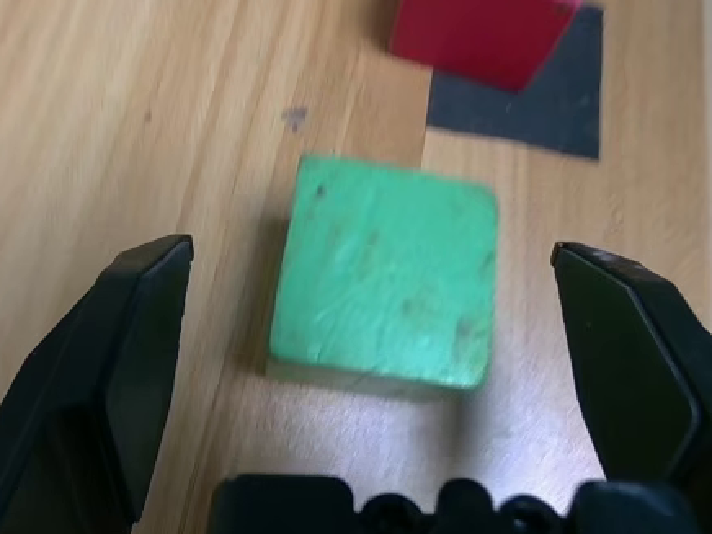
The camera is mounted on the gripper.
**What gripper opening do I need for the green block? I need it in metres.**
I'd estimate 0.042 m.

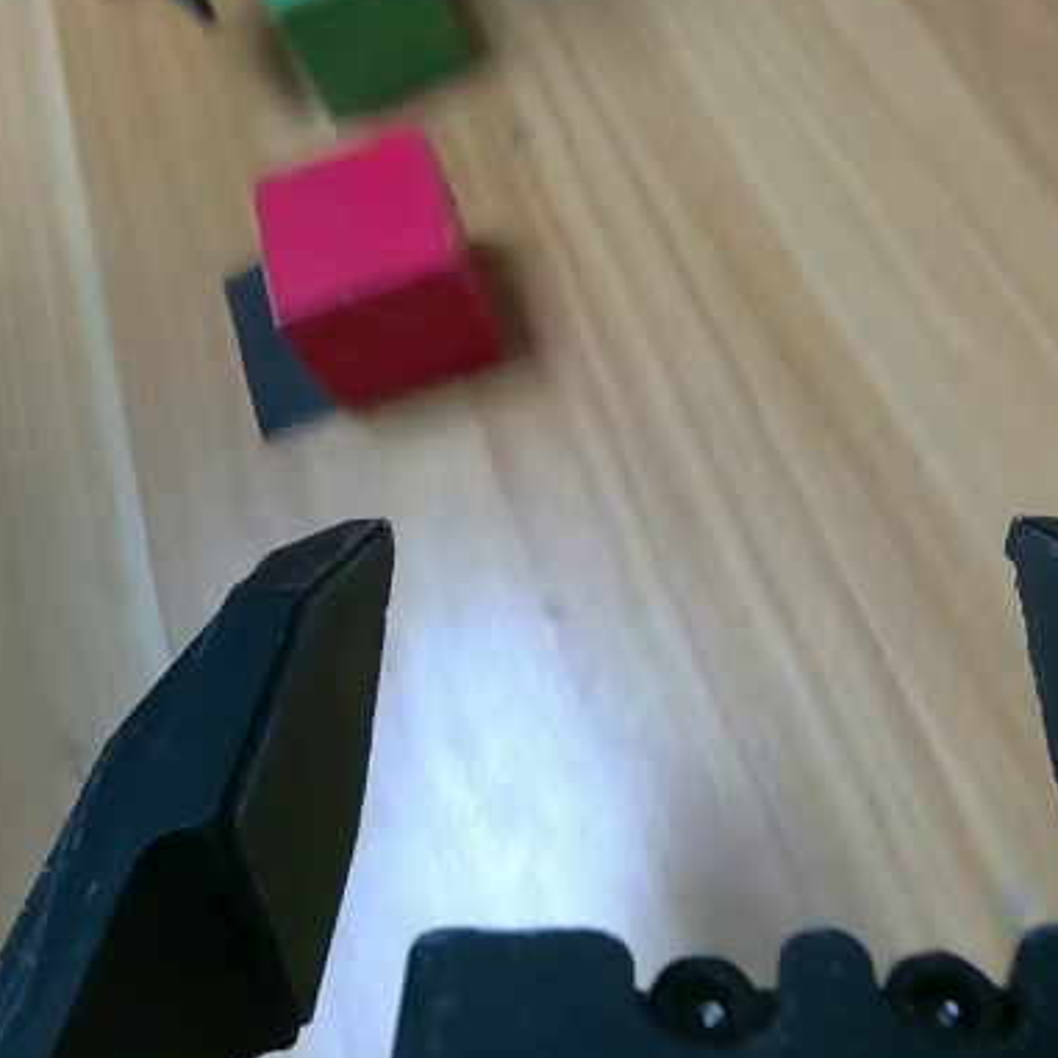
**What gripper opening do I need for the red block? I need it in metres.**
I'd estimate 0.040 m.

